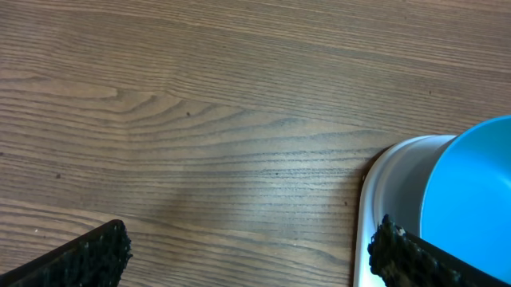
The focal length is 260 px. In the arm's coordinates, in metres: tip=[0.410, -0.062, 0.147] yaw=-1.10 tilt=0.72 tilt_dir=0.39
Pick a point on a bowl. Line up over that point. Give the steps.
Bowl: pixel (471, 198)
Where the gripper would land: (243, 222)
Error right in the picture ≈ 0.189 m
Error up in the picture ≈ 0.021 m
Picture right, in the arm's axes = (cos(yaw), sin(yaw)) = (cos(-1.10), sin(-1.10)) = (0.454, -0.891)
Picture up, in the arm's axes = (-sin(yaw), cos(yaw)) = (0.891, 0.454)
Move = error right × picture right + error up × picture up = 0.189 × (0.454, -0.891) + 0.021 × (0.891, 0.454) = (0.105, -0.159) m
Goal = tip + move = (0.410, -0.062) + (0.105, -0.159) = (0.515, -0.221) m
Distance to move = √(0.105² + (-0.159)²) = 0.191 m
Lined up already (within 0.02 m)? 0.191 ≥ 0.02, so no
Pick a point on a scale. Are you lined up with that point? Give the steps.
Scale: pixel (392, 198)
Where the gripper would land: (243, 222)
Error right in the picture ≈ 0.112 m
Error up in the picture ≈ 0.019 m
Picture right, in the arm's axes = (cos(yaw), sin(yaw)) = (cos(-1.10), sin(-1.10)) = (0.454, -0.891)
Picture up, in the arm's axes = (-sin(yaw), cos(yaw)) = (0.891, 0.454)
Move = error right × picture right + error up × picture up = 0.112 × (0.454, -0.891) + 0.019 × (0.891, 0.454) = (0.068, -0.091) m
Goal = tip + move = (0.410, -0.062) + (0.068, -0.091) = (0.478, -0.153) m
Distance to move = √(0.068² + (-0.091)²) = 0.114 m
Lined up (within 0.02 m)? 0.114 ≥ 0.02, so no
